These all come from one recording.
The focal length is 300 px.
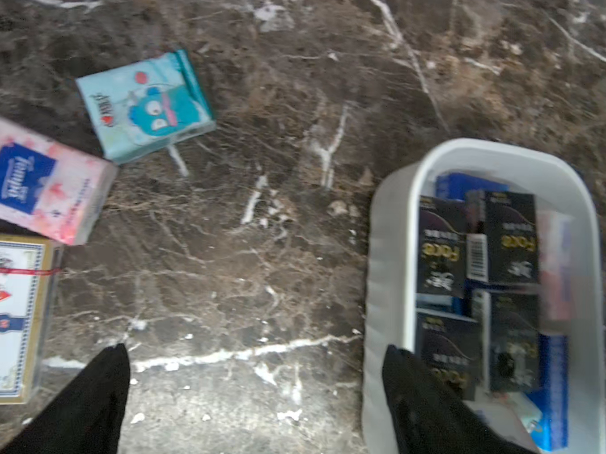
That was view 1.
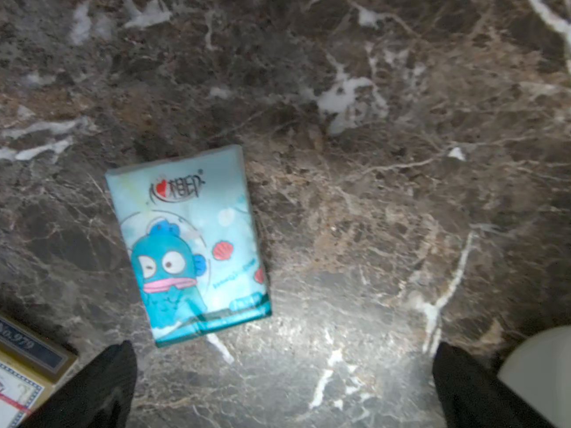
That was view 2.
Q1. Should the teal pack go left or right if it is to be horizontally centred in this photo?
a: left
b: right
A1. b

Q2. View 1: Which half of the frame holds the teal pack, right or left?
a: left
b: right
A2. a

